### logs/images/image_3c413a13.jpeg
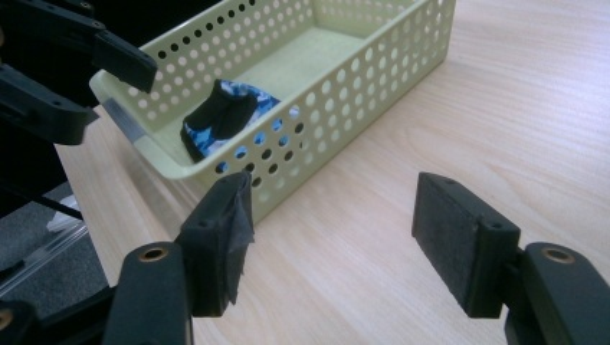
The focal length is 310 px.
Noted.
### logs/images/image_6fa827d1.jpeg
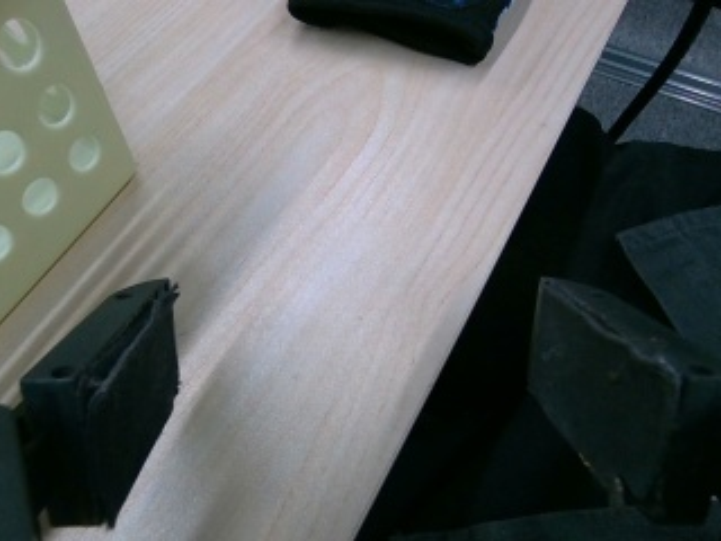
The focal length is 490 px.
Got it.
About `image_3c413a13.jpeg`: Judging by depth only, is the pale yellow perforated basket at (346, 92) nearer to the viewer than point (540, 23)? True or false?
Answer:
true
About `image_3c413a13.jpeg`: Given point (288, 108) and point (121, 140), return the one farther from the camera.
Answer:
point (121, 140)
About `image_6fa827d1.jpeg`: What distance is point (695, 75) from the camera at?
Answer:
about 129.3 cm
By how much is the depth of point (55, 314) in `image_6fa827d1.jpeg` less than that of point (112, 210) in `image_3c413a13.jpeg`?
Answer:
17.3 cm
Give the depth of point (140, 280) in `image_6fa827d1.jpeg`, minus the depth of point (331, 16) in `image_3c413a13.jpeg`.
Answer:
-27.1 cm
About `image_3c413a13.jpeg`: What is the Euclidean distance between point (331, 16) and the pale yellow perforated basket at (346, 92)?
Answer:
about 21.3 cm
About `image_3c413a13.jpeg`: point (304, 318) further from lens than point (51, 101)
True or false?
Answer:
true
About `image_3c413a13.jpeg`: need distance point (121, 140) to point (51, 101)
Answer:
about 24.0 cm
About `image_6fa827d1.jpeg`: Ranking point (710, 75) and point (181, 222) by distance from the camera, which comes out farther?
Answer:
point (710, 75)
